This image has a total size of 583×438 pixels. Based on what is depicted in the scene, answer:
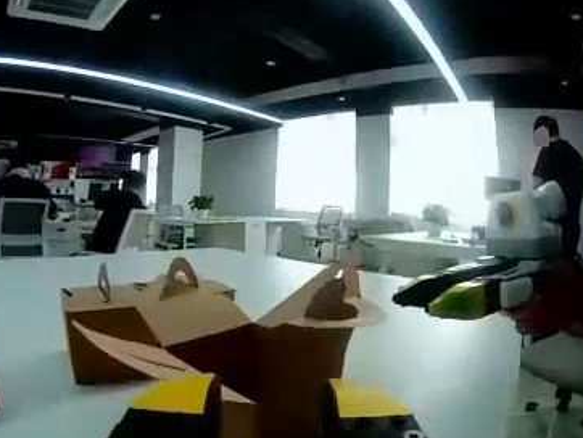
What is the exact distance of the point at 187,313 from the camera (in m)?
0.27

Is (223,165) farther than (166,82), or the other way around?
(223,165)

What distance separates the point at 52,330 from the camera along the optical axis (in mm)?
380

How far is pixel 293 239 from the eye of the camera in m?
5.04

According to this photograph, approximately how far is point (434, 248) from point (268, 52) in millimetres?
2686

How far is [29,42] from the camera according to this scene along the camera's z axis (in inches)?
91.75

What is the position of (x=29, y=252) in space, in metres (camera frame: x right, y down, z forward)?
(-2.001, 0.246, 2.043)

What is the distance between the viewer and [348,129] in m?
4.98

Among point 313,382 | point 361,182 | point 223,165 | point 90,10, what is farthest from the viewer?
point 223,165

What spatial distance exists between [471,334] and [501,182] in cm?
415.4

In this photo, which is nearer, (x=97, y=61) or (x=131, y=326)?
(x=131, y=326)

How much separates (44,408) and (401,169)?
4797 mm

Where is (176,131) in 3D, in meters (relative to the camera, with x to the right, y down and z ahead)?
(-1.968, -1.531, 5.513)

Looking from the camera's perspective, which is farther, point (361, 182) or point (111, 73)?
point (361, 182)

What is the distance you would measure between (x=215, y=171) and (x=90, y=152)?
11.189 feet

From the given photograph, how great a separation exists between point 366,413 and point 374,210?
484.8 centimetres

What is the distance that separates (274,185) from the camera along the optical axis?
5549mm

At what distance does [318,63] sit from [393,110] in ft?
4.92

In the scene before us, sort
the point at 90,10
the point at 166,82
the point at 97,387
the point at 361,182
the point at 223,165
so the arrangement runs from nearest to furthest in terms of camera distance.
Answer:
the point at 97,387, the point at 90,10, the point at 166,82, the point at 361,182, the point at 223,165

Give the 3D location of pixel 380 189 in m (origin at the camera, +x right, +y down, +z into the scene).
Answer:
(1.279, -0.423, 4.738)

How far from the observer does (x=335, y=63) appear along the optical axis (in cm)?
374.3

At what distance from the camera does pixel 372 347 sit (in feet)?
1.45

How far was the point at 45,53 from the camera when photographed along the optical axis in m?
2.63
